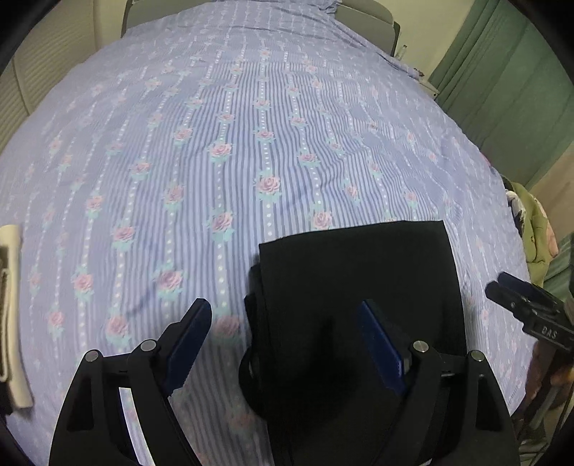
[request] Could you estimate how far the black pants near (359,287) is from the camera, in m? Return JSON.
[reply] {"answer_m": 0.175}
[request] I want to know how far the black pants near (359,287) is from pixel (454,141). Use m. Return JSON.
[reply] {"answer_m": 0.626}
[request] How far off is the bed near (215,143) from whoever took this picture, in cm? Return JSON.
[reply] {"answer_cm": 22.9}
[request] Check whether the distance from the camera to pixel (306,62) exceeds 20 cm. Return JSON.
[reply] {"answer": true}
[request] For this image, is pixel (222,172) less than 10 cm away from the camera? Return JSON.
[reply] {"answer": false}
